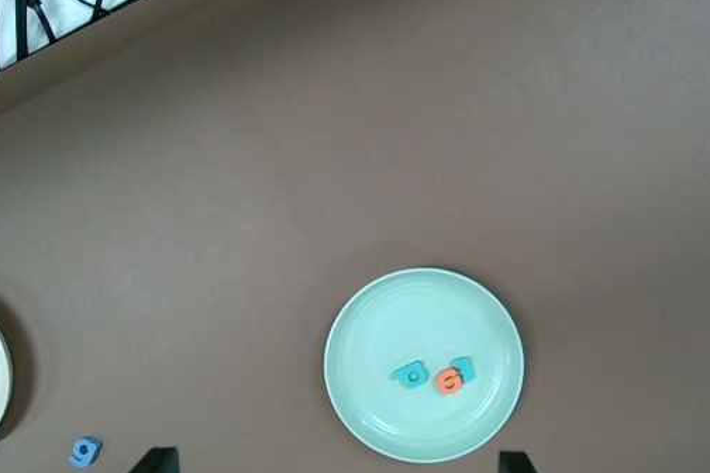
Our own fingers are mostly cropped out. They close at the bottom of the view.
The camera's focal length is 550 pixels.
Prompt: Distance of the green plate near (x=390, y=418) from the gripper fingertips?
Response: 16.5 inches

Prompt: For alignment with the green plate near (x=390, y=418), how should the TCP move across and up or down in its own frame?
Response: right: 1.0 inches, then down: 5.8 inches

